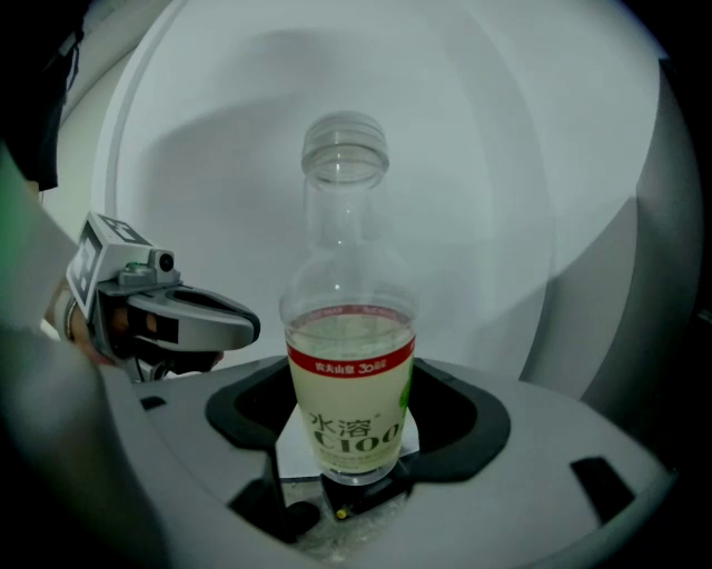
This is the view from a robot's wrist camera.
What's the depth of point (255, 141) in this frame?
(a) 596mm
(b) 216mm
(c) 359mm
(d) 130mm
b
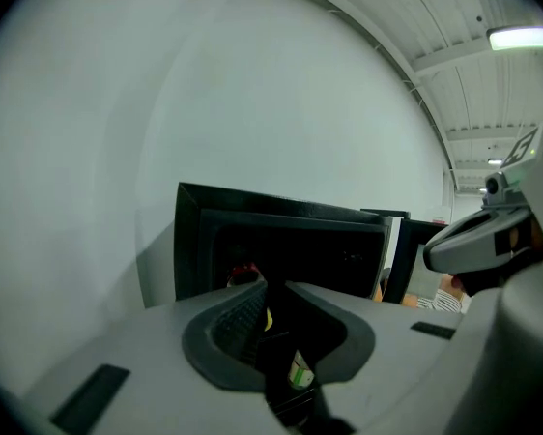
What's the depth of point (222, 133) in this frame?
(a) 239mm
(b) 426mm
b
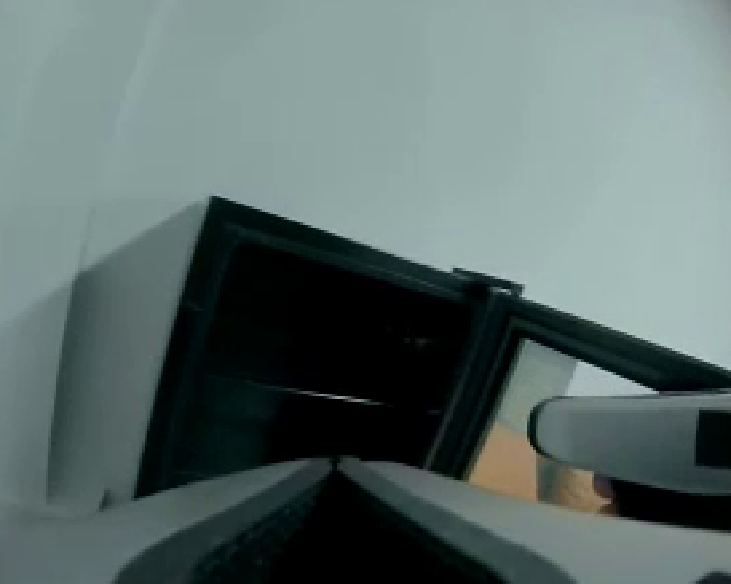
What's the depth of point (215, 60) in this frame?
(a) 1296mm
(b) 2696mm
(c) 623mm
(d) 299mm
c
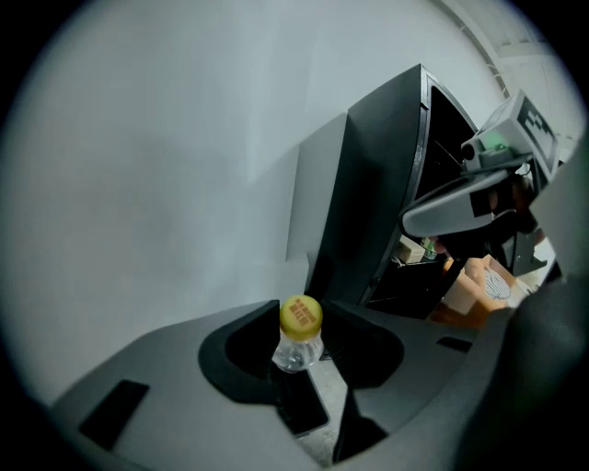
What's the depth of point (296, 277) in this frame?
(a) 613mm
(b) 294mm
a
